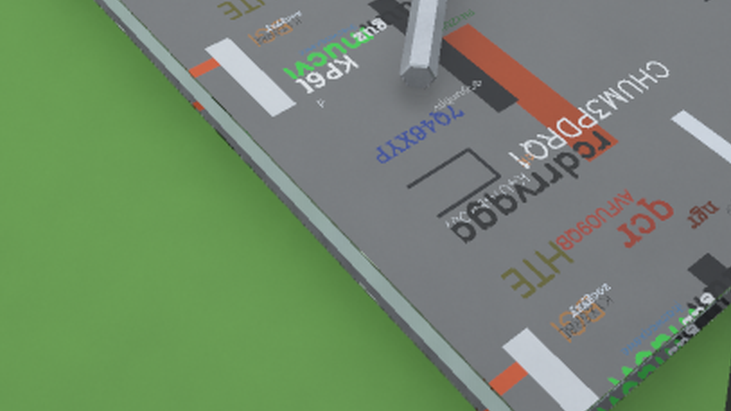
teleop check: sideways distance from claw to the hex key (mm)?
Right 18 millimetres
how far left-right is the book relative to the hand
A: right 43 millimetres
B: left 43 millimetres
A: right 43 millimetres
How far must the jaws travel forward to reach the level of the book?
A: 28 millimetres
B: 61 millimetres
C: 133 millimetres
C: 133 millimetres
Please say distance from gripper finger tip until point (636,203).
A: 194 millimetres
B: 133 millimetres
B: 133 millimetres
